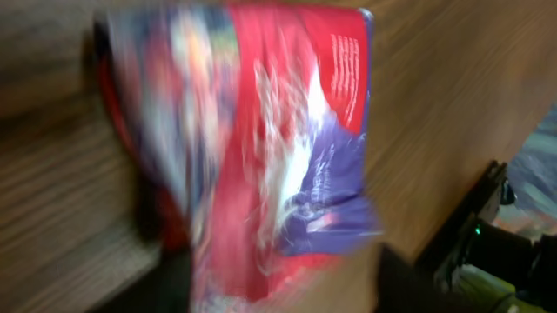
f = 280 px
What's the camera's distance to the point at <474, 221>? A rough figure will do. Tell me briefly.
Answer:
Around 388 millimeters.
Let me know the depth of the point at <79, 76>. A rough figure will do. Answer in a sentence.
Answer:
The camera is 116 millimeters from the point at <79, 76>.
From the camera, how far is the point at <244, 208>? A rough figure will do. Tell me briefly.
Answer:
106 millimeters.
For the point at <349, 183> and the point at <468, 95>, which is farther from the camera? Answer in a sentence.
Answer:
My answer is the point at <468, 95>.
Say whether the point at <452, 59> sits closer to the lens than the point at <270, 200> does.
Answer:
No.
